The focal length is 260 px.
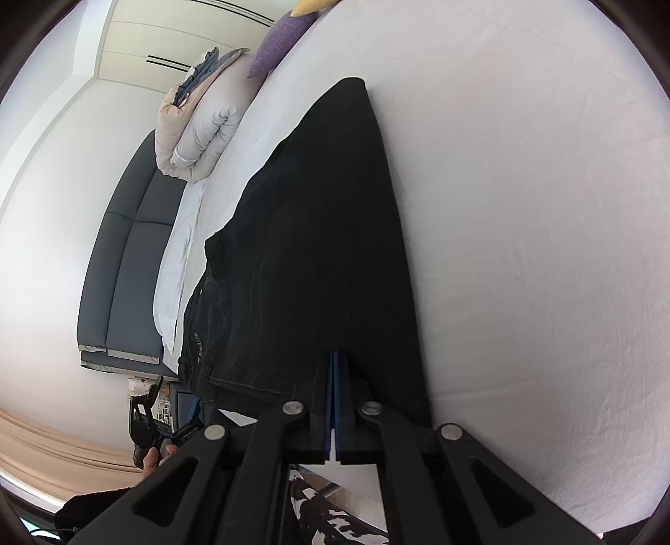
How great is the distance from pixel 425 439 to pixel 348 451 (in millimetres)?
26

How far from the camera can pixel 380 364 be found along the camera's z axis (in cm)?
11.9

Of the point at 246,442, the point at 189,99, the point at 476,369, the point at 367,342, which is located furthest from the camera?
the point at 189,99

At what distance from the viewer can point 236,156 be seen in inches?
28.70

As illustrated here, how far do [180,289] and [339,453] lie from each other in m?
1.308

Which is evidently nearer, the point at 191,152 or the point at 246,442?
the point at 246,442

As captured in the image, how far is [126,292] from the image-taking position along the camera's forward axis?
1322 millimetres

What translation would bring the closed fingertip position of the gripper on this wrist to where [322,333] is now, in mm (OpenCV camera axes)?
(-10, -13, 15)

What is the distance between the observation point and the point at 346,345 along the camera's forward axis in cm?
13.1

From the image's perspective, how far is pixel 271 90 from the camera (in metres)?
0.642

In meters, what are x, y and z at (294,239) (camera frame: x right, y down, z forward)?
(-0.030, -0.036, 0.177)

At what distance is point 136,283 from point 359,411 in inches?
74.91

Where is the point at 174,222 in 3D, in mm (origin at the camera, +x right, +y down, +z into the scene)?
(-1248, -529, 1657)

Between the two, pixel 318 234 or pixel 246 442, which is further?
pixel 318 234

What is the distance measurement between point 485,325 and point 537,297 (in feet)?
0.082

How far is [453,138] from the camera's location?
121mm

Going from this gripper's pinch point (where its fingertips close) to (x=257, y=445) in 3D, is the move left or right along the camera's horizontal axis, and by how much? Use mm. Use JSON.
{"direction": "left", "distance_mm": 25}

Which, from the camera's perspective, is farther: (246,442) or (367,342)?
(367,342)

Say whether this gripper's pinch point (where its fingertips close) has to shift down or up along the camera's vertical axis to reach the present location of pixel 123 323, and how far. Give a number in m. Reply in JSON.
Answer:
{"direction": "down", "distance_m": 0.172}

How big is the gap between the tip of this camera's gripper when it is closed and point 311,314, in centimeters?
3.7

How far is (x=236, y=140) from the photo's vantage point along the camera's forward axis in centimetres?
85.4

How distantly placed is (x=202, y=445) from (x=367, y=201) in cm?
14.1

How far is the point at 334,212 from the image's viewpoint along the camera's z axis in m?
0.154

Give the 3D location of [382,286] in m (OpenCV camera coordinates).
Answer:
(0.022, -0.002, 0.129)

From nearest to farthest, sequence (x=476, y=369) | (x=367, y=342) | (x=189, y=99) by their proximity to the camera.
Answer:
1. (x=476, y=369)
2. (x=367, y=342)
3. (x=189, y=99)

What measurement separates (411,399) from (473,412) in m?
0.030

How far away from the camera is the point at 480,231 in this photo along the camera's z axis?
0.338ft
